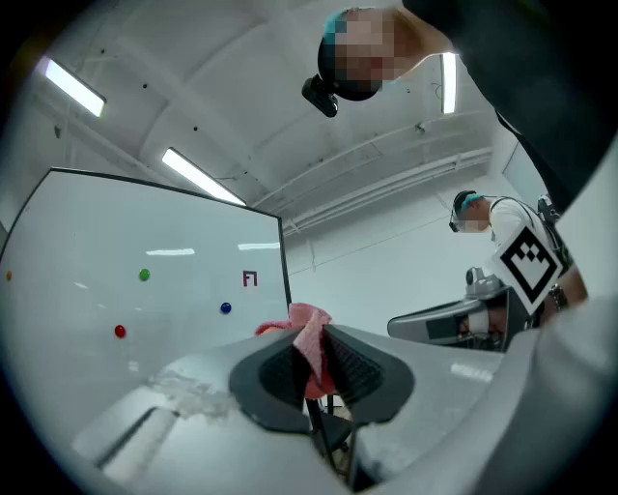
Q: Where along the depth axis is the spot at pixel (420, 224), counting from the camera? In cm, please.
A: 192.5 cm
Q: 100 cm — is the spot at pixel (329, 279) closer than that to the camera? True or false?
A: false
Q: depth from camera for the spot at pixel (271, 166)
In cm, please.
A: 238.4 cm
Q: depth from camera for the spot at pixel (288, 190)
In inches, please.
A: 104.2 in
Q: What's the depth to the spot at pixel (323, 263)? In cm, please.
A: 245.0 cm
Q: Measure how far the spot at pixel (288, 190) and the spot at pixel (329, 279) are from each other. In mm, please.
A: 1806 mm
